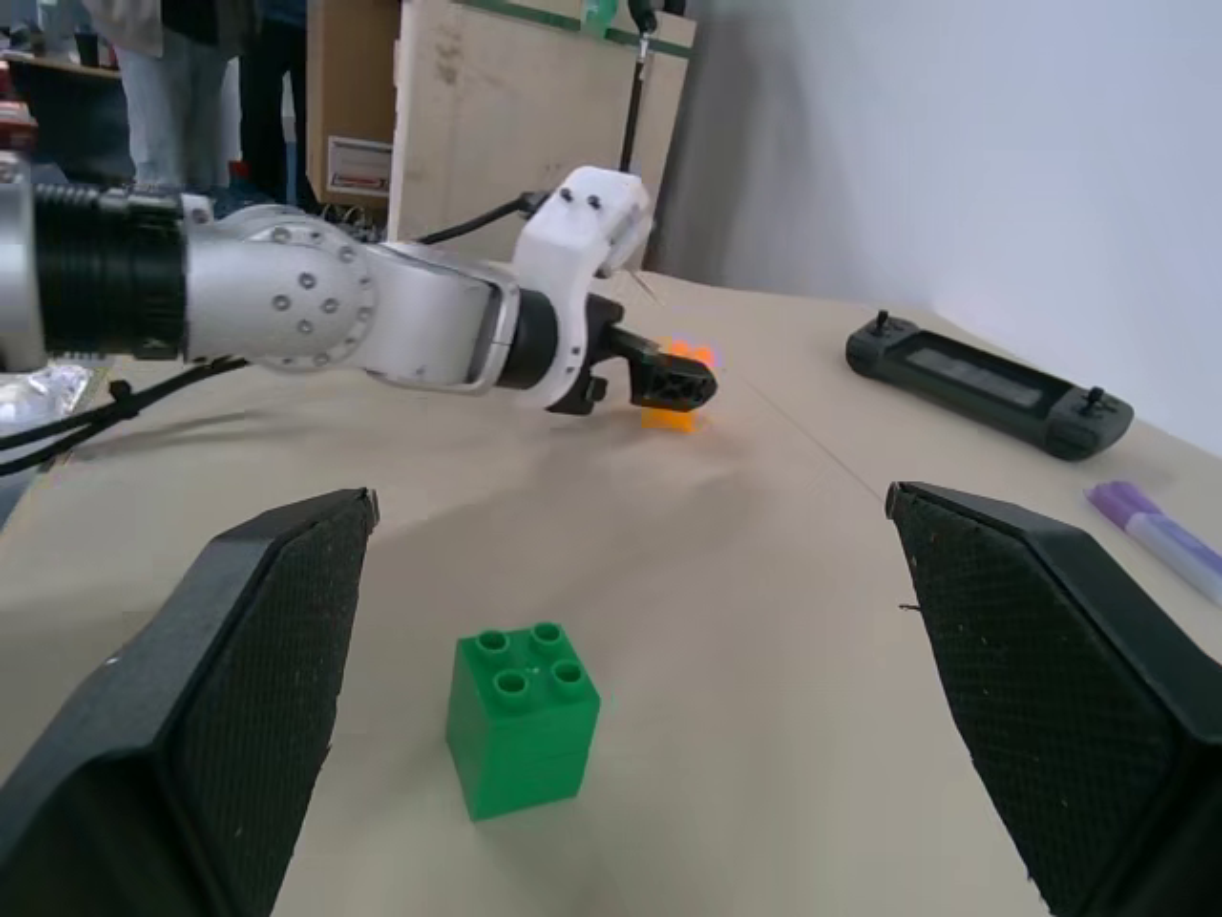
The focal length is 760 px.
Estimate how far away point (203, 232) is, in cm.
25.1
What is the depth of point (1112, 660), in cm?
6.3
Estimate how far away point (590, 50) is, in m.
1.103
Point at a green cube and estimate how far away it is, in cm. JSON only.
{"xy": [524, 698], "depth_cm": 19.6}
